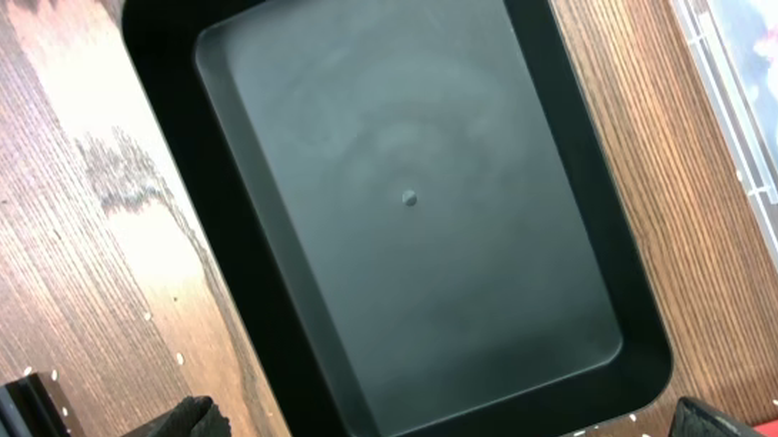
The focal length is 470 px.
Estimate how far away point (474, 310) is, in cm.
26.1
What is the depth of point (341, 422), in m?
0.269
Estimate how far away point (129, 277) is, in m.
0.270
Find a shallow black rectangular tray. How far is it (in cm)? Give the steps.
Location: (377, 122)
Edges: (221, 262), (593, 130)
Span in the image = sqrt((593 - 221)^2 + (262 - 130)^2) = 395 px
Actual span: about 19.3 cm
Distance from the camera = focal length * actual span / span in the image = 470 * 19.3 / 395 = 23.0 cm
